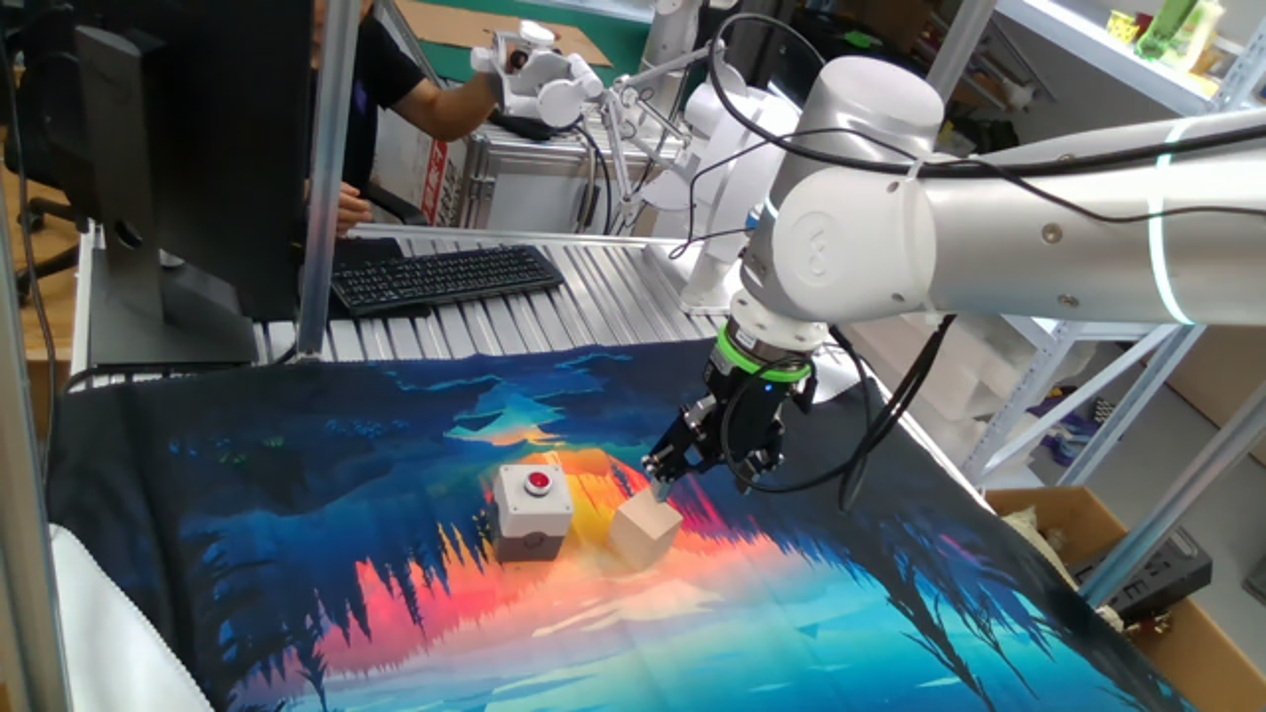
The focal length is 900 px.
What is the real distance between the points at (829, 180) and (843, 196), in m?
0.016
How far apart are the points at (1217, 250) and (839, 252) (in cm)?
20.0
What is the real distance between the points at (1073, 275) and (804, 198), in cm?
17.0
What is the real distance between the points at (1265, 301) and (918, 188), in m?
0.177
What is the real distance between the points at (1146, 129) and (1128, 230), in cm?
5.6
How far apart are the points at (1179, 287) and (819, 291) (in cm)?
20.0
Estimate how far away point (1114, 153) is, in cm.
42.9
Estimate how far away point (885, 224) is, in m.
0.517
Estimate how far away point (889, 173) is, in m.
0.530
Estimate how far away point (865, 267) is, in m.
0.531
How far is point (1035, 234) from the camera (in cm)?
45.0
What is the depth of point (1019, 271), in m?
0.463
